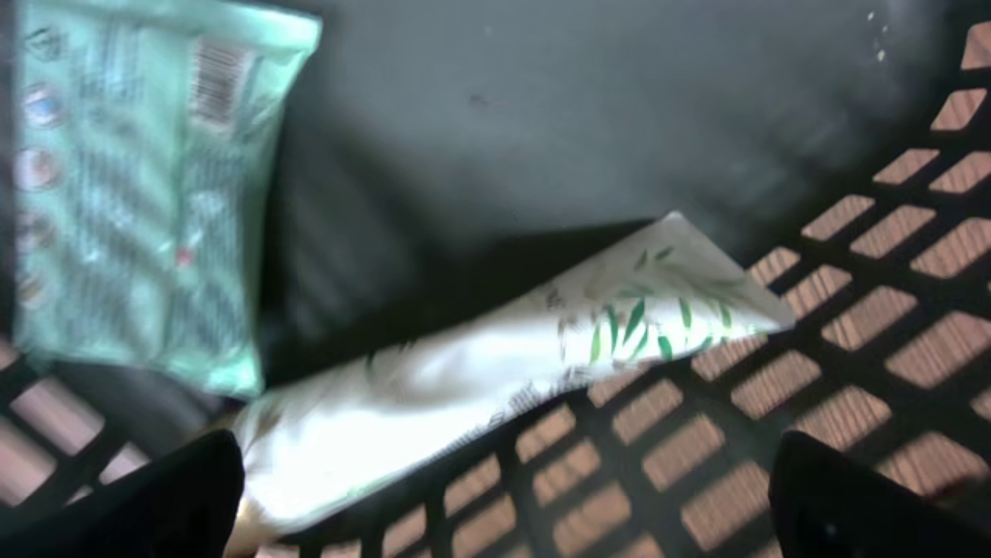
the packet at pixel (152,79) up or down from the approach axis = up
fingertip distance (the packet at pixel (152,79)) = 0.15 m
